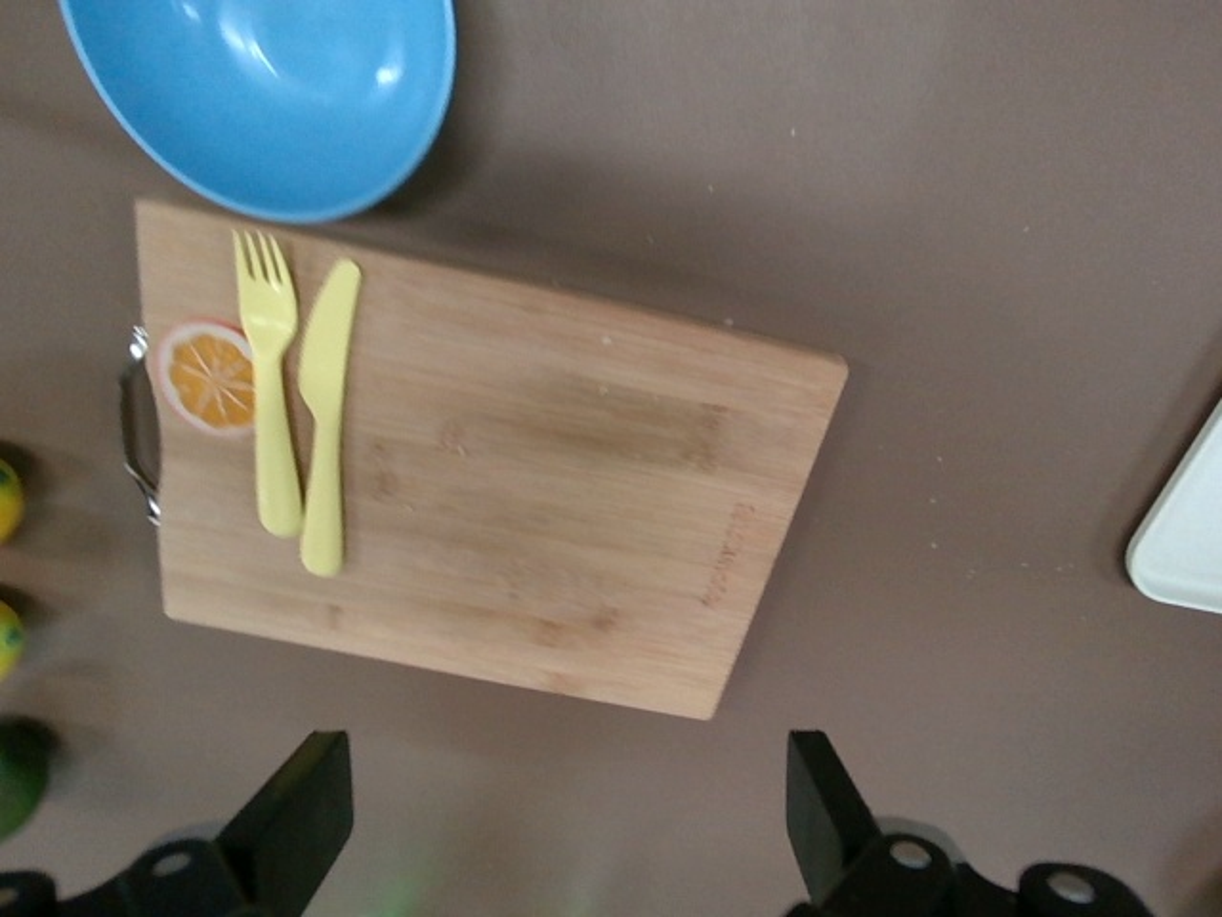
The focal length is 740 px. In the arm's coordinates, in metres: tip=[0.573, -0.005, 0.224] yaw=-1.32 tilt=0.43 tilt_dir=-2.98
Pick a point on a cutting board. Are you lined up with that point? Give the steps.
Cutting board: at (575, 469)
Spot straight below the gripper: (609, 374)
Error right in the picture ≈ -0.018 m
Error up in the picture ≈ -0.051 m
Picture right, in the arm's axes = (cos(yaw), sin(yaw)) = (cos(-1.32), sin(-1.32)) = (0.248, -0.969)
Picture up, in the arm's axes = (-sin(yaw), cos(yaw)) = (0.969, 0.248)
Move = error right * picture right + error up * picture up = -0.018 * (0.248, -0.969) + (-0.051) * (0.969, 0.248) = (-0.054, 0.005) m
New position = tip + move = (0.573, -0.005) + (-0.054, 0.005) = (0.519, 0.000) m
Distance to move = sqrt((-0.054)^2 + 0.005^2) = 0.054 m
Lined up (within 0.02 m)? 0.054 >= 0.02, so no
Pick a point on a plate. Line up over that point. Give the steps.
Plate: at (298, 109)
Spot straight below the gripper: (609, 374)
Error right in the picture ≈ -0.123 m
Error up in the picture ≈ 0.117 m
Picture right, in the arm's axes = (cos(yaw), sin(yaw)) = (cos(-1.32), sin(-1.32)) = (0.248, -0.969)
Picture up, in the arm's axes = (-sin(yaw), cos(yaw)) = (0.969, 0.248)
Move = error right * picture right + error up * picture up = -0.123 * (0.248, -0.969) + 0.117 * (0.969, 0.248) = (0.083, 0.148) m
New position = tip + move = (0.573, -0.005) + (0.083, 0.148) = (0.656, 0.143) m
Distance to move = sqrt(0.083^2 + 0.148^2) = 0.170 m
Already lined up (within 0.02 m)? 0.170 >= 0.02, so no
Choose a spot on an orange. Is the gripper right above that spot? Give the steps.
Orange: at (205, 373)
Spot straight below the gripper: (609, 374)
Error right in the picture ≈ -0.193 m
Error up in the picture ≈ 0.005 m
Picture right, in the arm's axes = (cos(yaw), sin(yaw)) = (cos(-1.32), sin(-1.32)) = (0.248, -0.969)
Picture up, in the arm's axes = (-sin(yaw), cos(yaw)) = (0.969, 0.248)
Move = error right * picture right + error up * picture up = -0.193 * (0.248, -0.969) + 0.005 * (0.969, 0.248) = (-0.043, 0.188) m
New position = tip + move = (0.573, -0.005) + (-0.043, 0.188) = (0.530, 0.183) m
Distance to move = sqrt((-0.043)^2 + 0.188^2) = 0.193 m
Lined up (within 0.02 m)? 0.193 >= 0.02, so no
